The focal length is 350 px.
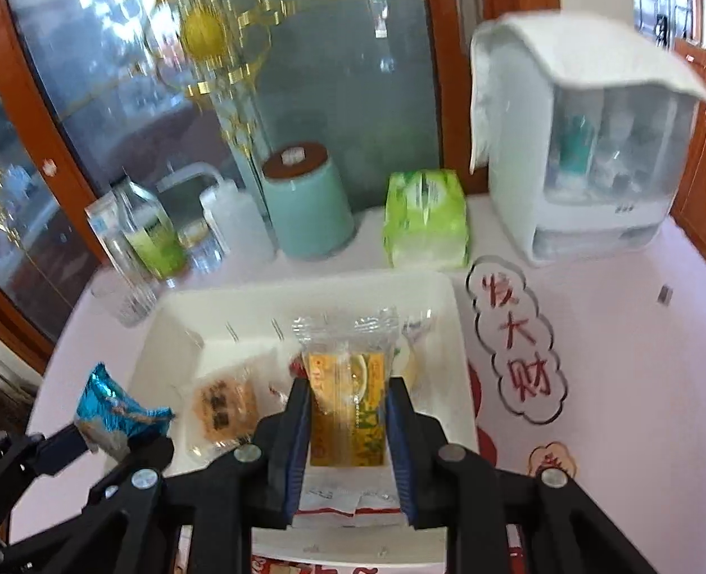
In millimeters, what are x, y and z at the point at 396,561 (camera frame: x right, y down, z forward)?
(27, 168, 161)

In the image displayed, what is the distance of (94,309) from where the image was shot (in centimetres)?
51.3

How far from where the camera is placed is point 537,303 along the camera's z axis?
0.364 m

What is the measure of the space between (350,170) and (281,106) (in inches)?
5.91

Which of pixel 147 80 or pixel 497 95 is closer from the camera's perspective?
pixel 497 95

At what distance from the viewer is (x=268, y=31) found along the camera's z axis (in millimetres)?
349

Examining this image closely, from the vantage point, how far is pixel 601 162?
295 millimetres

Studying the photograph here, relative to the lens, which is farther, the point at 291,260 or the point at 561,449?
the point at 291,260

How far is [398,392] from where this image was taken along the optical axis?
10.8 centimetres

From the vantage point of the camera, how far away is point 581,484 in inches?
8.78

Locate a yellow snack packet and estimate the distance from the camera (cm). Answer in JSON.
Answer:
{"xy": [347, 389], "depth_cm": 11.5}

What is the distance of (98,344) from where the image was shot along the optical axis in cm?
44.9

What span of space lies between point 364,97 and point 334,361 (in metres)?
0.438

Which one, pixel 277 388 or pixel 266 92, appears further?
pixel 266 92

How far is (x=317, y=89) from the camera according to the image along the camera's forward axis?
423 mm

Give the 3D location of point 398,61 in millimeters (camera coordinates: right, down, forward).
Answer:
(63, -311, 398)

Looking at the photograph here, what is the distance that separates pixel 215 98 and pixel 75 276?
4.436ft

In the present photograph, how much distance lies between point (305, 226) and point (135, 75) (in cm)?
35.2
